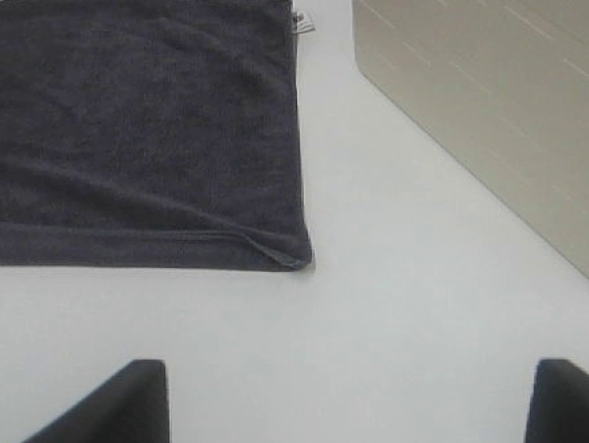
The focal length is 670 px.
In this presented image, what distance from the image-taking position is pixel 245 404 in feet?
1.225

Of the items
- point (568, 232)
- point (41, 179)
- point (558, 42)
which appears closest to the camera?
point (558, 42)

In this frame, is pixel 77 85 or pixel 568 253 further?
pixel 77 85

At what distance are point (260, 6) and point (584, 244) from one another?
1.195 ft

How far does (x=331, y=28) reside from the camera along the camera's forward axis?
590 mm

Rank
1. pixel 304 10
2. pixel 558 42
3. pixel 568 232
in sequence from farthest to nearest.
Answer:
pixel 304 10 → pixel 568 232 → pixel 558 42

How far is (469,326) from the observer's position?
0.394 m

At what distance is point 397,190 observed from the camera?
0.467 meters

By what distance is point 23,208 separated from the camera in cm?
47.3

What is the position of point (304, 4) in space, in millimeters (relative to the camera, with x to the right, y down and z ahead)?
(10, -196, 616)

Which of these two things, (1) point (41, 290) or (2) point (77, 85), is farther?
(2) point (77, 85)

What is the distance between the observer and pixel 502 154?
42.5cm

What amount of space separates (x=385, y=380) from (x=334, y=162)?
0.175 m

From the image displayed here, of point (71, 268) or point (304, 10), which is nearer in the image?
point (71, 268)

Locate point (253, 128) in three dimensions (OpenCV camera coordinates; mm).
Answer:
(-31, -70, 514)

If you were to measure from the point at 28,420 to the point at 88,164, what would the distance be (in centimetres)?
19.1

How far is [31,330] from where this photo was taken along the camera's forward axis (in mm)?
414

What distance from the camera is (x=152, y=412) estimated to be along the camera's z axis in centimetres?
11.0

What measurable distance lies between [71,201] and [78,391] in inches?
5.64

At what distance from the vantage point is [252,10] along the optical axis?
611 millimetres

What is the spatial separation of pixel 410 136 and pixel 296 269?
0.146m

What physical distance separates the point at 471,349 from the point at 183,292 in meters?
0.178

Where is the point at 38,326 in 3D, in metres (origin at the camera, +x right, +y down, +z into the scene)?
(-0.151, 0.062, 0.415)
